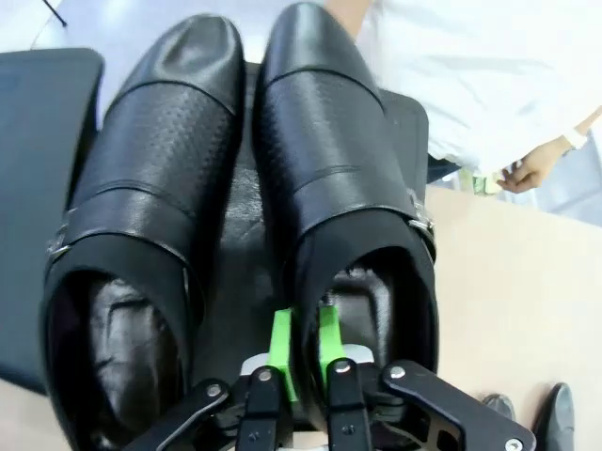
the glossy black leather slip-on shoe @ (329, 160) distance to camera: 5.4 in
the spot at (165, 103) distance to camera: 5.8 in
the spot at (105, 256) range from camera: 4.2 in
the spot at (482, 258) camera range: 13.9 in
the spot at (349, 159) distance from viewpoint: 5.4 in
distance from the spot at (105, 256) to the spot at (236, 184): 4.3 in
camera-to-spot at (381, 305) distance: 5.6 in
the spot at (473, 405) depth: 3.0 in
